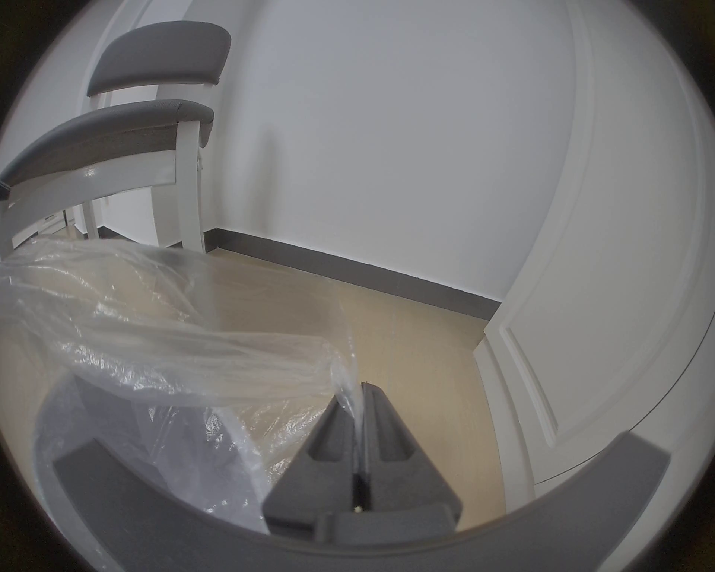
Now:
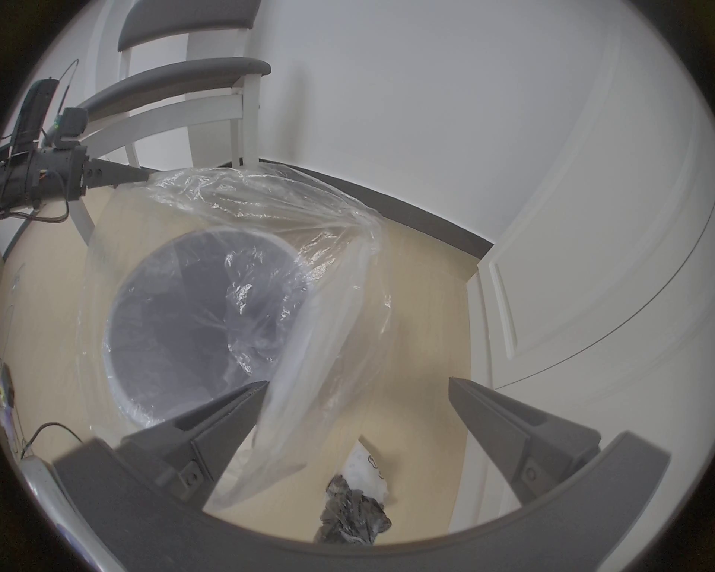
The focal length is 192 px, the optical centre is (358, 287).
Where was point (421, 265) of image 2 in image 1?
[419, 342]
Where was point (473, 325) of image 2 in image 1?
[492, 405]
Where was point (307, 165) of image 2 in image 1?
[281, 237]
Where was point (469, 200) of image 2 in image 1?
[460, 258]
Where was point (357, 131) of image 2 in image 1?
[332, 197]
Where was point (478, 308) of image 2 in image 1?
[496, 383]
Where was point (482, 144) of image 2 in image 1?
[467, 196]
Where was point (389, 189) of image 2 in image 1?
[371, 258]
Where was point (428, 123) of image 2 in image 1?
[407, 181]
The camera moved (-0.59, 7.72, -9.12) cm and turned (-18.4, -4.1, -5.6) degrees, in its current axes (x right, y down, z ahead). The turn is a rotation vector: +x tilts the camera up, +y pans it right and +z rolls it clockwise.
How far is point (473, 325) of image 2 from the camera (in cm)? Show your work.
In image 1: (492, 405)
Lens distortion: too large to triangulate
Depth ≈ 49.5 cm
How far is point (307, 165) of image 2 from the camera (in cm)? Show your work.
In image 1: (281, 237)
Lens distortion: too large to triangulate
Depth ≈ 69.3 cm
